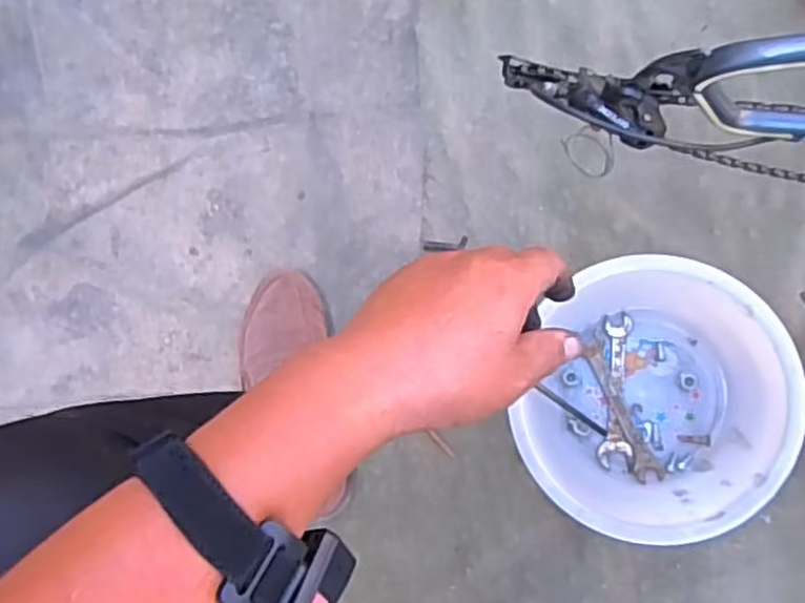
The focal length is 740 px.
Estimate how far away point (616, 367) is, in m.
0.73
